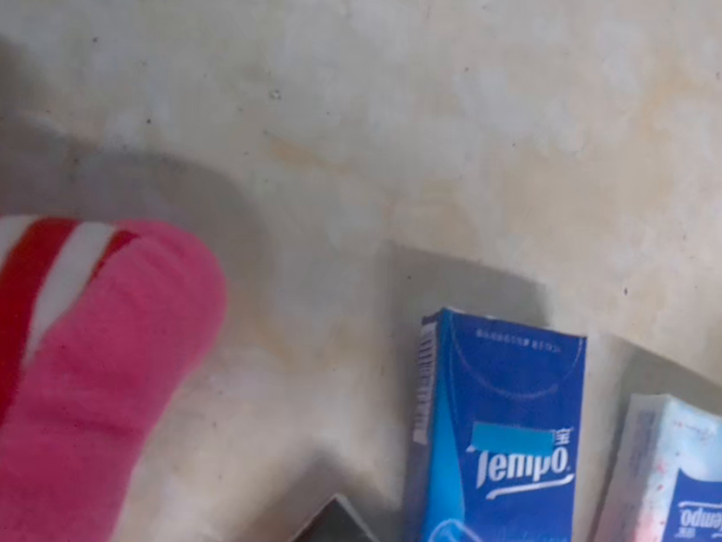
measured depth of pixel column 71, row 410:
122 mm
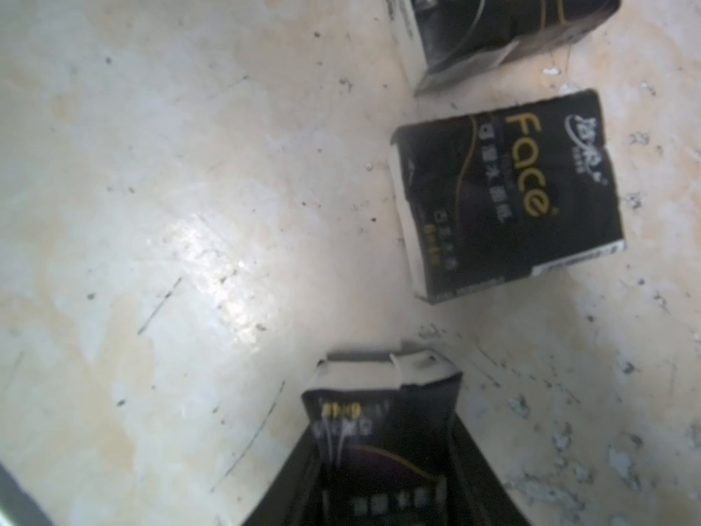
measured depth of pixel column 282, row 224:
94 mm
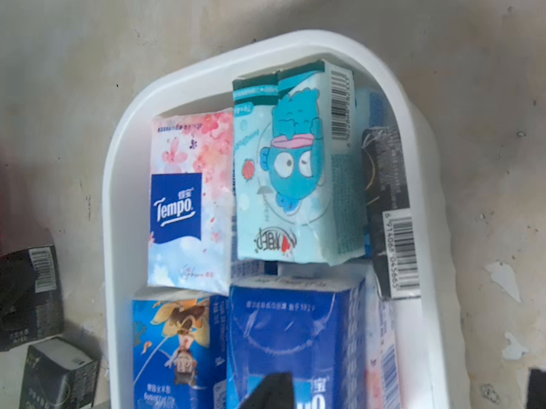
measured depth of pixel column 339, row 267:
171 mm
